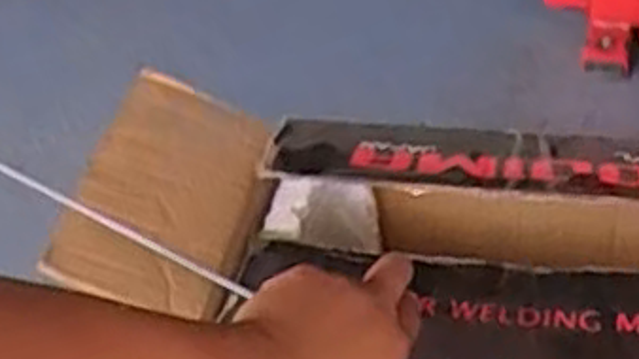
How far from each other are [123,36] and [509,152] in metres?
0.764

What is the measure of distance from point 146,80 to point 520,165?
27.6 centimetres

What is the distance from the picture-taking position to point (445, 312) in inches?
26.82

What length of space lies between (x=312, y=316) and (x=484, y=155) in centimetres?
21.4

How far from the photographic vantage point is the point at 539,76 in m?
1.134

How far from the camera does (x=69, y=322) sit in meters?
0.460

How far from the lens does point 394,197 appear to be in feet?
2.656

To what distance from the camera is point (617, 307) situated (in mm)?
668

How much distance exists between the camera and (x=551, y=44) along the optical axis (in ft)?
3.748

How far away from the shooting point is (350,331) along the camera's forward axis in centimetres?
58.9

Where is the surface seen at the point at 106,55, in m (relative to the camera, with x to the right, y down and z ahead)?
(-0.259, -0.152, 1.410)

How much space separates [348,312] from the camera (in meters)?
0.591

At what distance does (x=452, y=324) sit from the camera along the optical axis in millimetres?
668

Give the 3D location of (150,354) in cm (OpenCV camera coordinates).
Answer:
(-7.2, 7.6, 47.7)

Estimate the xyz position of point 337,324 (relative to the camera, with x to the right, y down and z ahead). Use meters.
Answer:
(0.010, 0.078, 0.587)
